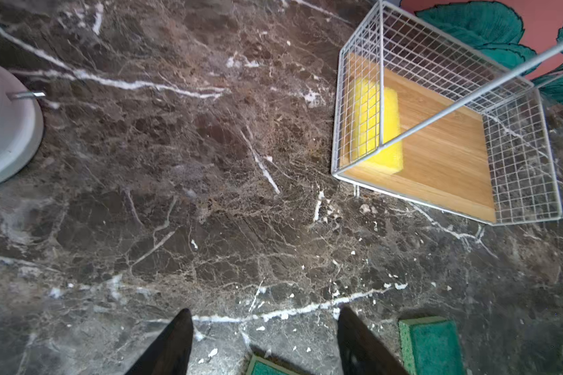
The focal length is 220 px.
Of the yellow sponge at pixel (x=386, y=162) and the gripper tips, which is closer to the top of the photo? the yellow sponge at pixel (x=386, y=162)
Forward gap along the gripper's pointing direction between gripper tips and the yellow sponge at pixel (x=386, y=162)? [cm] roughly 21.1cm
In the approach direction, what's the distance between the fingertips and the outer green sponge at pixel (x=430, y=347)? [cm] roughly 9.3cm
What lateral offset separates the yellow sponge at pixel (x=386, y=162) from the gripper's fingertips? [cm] right 15.7cm
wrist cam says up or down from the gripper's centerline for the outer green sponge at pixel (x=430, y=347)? down
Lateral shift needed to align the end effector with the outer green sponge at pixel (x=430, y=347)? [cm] right 19.3cm
